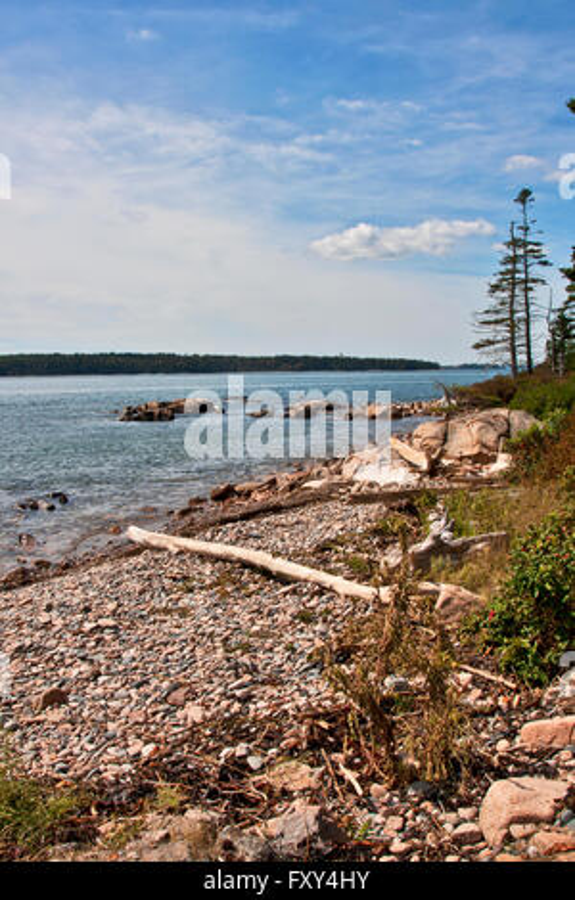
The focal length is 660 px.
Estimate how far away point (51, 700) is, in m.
6.637
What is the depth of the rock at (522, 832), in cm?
385.2
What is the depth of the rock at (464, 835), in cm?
402.0
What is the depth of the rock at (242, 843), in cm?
394.5
